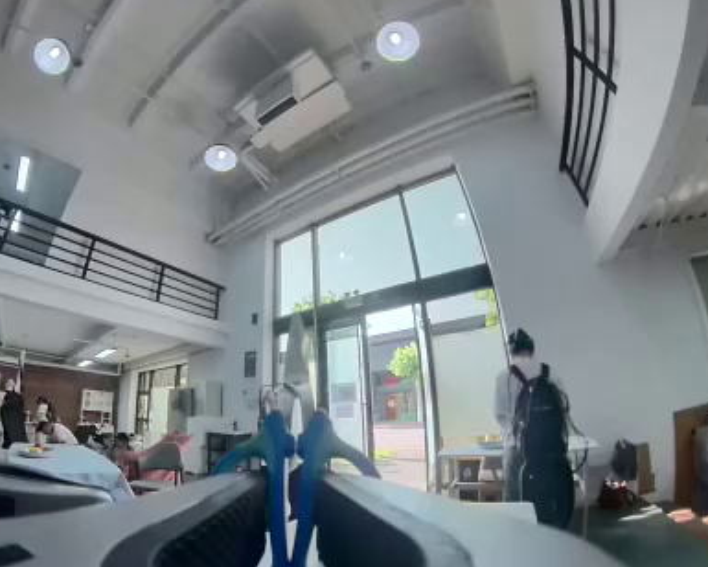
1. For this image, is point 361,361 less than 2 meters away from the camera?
No.
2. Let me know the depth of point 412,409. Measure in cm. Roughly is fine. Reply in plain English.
From where the picture was taken, point 412,409 is about 326 centimeters away.
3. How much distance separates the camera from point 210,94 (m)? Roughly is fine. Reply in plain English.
The estimated depth of point 210,94 from the camera is 3.62 meters.
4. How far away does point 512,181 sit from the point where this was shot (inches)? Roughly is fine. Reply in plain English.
Point 512,181 is at a depth of 133 inches.
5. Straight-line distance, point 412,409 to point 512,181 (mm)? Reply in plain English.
The estimated distance from point 512,181 to point 412,409 is 3096 millimeters.
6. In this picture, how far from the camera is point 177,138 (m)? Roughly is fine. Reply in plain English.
From the viewpoint of this photo, point 177,138 is 4.05 meters away.
